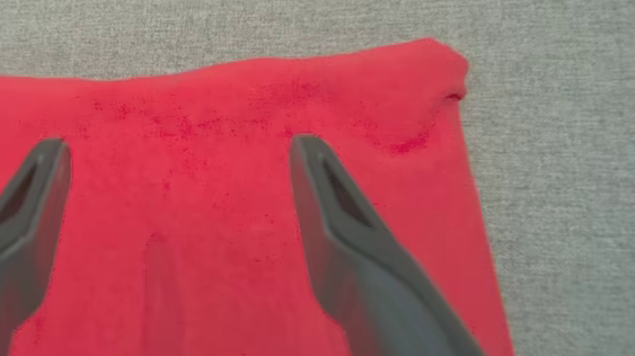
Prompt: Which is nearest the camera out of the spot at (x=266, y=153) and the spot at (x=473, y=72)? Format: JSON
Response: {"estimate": "spot at (x=266, y=153)"}

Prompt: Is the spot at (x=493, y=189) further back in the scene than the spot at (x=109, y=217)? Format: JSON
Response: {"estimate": true}

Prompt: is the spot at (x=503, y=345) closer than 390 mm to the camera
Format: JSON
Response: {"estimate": true}

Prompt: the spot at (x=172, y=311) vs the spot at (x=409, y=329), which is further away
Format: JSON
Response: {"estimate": "spot at (x=172, y=311)"}

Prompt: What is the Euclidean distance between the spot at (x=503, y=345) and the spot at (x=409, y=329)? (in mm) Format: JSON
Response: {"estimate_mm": 115}

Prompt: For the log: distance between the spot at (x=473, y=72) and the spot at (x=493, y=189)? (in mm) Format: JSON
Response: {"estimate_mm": 39}

